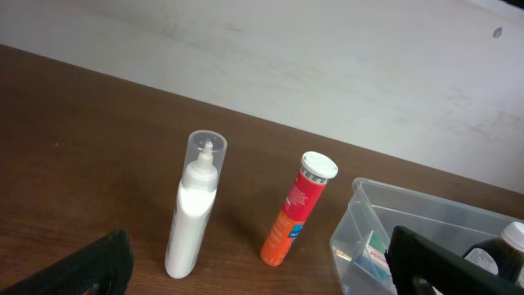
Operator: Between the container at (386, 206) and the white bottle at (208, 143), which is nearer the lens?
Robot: white bottle
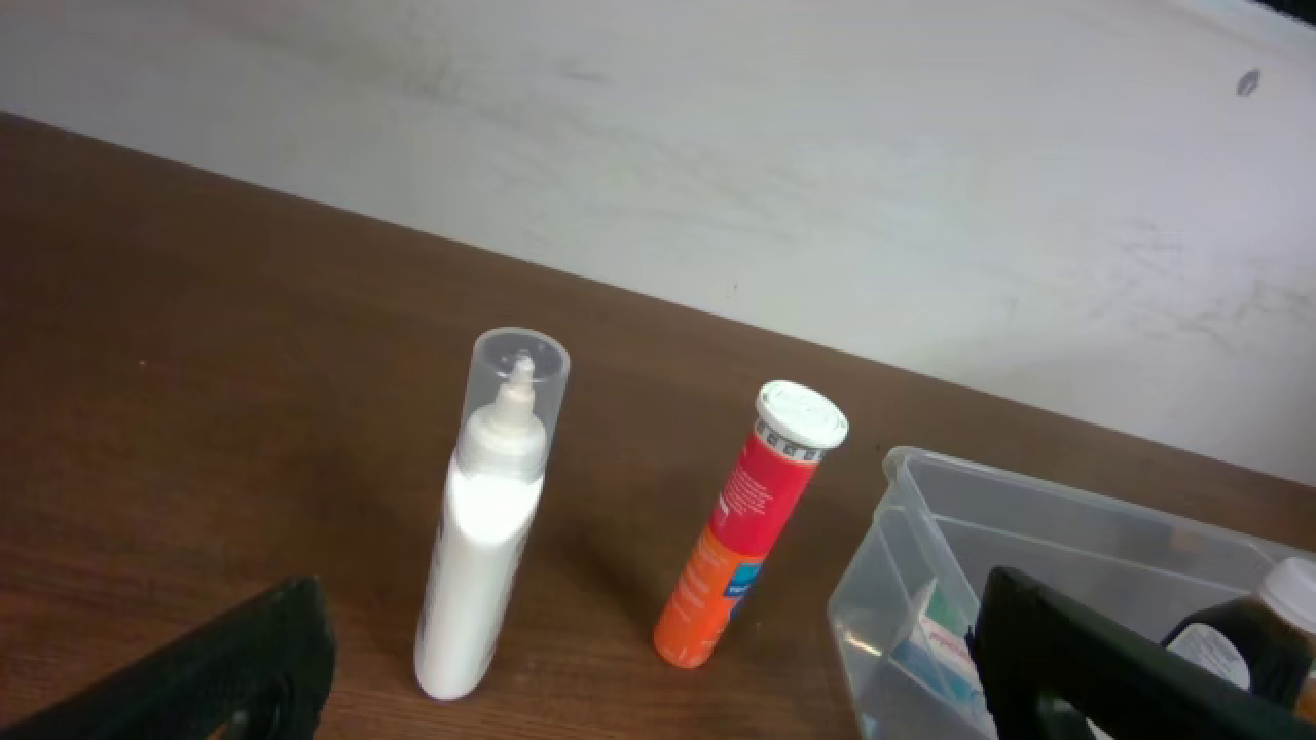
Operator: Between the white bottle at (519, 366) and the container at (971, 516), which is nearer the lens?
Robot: white bottle
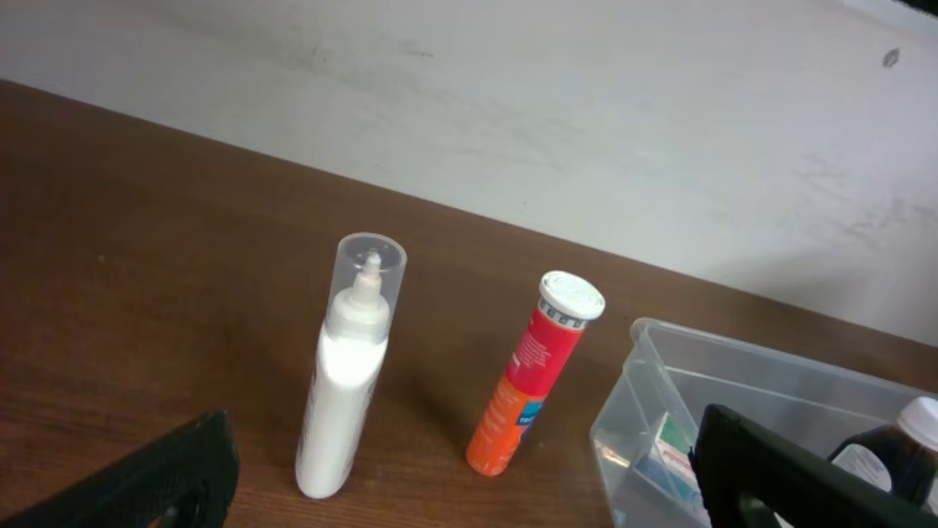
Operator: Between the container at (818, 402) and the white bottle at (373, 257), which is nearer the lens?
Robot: white bottle
